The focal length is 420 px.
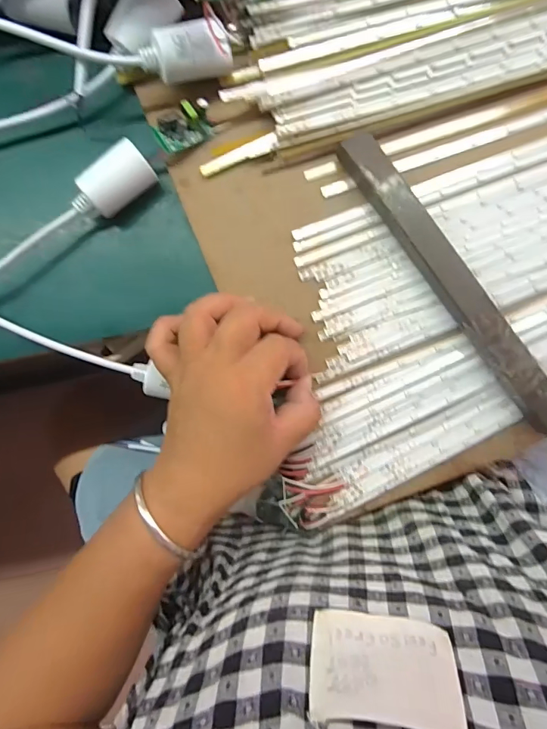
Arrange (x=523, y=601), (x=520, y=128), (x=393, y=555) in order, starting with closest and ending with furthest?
(x=523, y=601) < (x=393, y=555) < (x=520, y=128)

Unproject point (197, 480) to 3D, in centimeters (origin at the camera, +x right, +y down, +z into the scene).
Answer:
(-4.0, 6.1, 22.6)

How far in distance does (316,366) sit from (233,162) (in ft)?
0.469

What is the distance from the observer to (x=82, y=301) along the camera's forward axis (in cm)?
28.7

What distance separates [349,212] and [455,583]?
223mm

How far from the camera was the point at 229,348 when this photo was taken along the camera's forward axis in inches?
9.33

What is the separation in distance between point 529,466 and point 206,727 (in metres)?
0.359

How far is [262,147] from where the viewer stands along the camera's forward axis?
0.268 metres

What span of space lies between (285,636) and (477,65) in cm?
34.2

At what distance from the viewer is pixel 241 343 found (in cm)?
24.0

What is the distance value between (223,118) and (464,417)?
0.824ft

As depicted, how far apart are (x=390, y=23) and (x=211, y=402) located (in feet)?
0.852

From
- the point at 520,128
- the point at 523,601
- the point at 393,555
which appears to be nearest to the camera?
the point at 523,601

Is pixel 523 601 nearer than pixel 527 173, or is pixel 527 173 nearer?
pixel 523 601

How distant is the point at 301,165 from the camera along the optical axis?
0.272m

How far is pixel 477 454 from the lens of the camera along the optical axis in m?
0.278

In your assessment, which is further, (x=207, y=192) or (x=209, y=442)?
(x=207, y=192)

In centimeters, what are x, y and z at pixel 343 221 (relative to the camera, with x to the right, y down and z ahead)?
(4.6, -9.4, 27.4)

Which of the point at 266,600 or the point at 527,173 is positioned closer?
the point at 266,600

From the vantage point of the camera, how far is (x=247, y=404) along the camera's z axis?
22.5 centimetres

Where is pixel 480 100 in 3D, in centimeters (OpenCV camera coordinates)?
(13.2, -16.9, 26.6)

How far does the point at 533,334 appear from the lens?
10.64 inches

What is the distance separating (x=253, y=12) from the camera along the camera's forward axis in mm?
257
